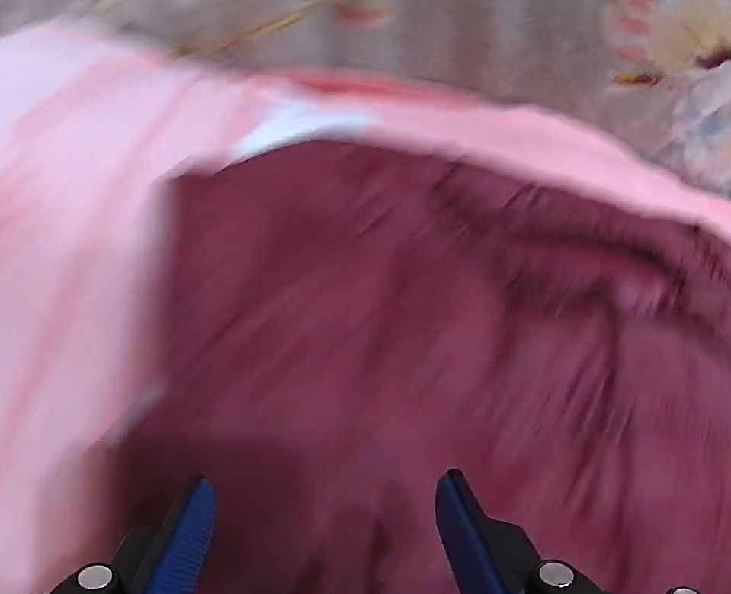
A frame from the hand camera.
How much is the distance from pixel (497, 377) to pixel (703, 154)?
Options: 0.462 meters | 0.834 meters
0.462 meters
Pick the farther one: pixel (709, 502) or pixel (411, 173).
Options: pixel (709, 502) | pixel (411, 173)
pixel (411, 173)
Which is closer to the camera if you compare pixel (703, 154) and pixel (497, 377)?
Options: pixel (497, 377) | pixel (703, 154)
pixel (497, 377)
Are the camera and pixel (381, 98) separated by more than 0.75 meters?
Options: Yes | No
No
So how far away from us is pixel (382, 172) in this picture?
Options: 0.192 meters | 0.277 meters | 0.133 meters
0.277 meters
Range to pixel (398, 323)?
Options: 0.118 meters | 0.213 meters | 0.065 meters
0.213 meters
Roughly how far is pixel (382, 172) from pixel (709, 502) in the actual scene?
Options: 0.153 meters | 0.436 meters | 0.259 meters | 0.091 meters
0.259 meters
